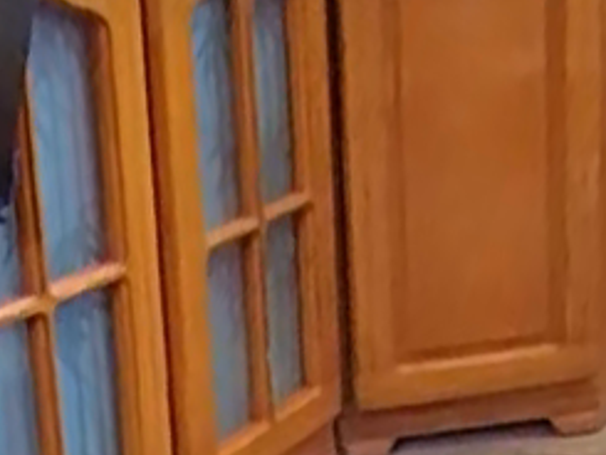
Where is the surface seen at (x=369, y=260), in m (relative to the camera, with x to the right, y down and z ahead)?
(0.075, 0.038, 1.573)

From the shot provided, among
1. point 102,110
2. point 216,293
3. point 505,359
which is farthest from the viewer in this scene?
point 505,359

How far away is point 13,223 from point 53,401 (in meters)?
0.182

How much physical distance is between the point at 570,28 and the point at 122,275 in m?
0.530

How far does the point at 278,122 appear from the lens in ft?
4.779

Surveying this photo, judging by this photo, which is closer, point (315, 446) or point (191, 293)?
point (191, 293)

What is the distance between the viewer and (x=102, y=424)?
1.312m

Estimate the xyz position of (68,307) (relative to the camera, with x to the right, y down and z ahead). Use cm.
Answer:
(-21.5, 7.3, 126.4)

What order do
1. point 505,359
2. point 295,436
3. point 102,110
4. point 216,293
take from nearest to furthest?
point 102,110 → point 216,293 → point 295,436 → point 505,359

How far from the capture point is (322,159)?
4.933 feet

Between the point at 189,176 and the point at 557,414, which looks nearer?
the point at 189,176

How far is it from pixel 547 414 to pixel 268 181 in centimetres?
55.4

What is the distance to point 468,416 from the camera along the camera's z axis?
1760mm

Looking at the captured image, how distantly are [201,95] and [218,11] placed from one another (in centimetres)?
8.3

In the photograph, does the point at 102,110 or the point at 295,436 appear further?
the point at 295,436

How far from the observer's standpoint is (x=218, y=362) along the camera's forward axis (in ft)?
4.639

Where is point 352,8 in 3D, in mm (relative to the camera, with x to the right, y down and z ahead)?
(51, -229, 1485)

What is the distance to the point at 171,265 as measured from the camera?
4.303 ft

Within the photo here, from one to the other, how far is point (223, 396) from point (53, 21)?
1.414ft

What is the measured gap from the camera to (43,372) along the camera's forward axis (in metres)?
1.230

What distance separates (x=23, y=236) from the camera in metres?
1.169

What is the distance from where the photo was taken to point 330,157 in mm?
1519

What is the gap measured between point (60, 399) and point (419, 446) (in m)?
0.623
